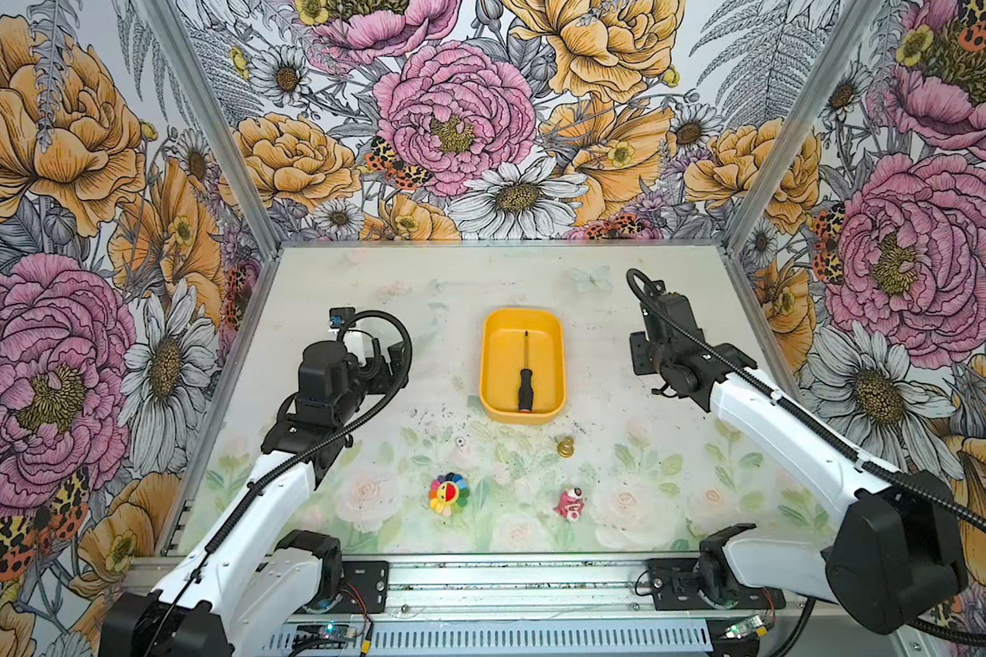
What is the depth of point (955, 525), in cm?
42.4
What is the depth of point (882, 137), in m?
0.817
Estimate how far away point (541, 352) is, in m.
1.032
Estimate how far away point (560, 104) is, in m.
0.993
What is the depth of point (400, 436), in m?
0.916
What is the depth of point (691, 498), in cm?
84.2
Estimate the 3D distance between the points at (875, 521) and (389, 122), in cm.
97.7
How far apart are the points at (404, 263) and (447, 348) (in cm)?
29.0
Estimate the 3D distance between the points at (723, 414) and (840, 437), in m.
0.117
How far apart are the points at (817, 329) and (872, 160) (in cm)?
33.6
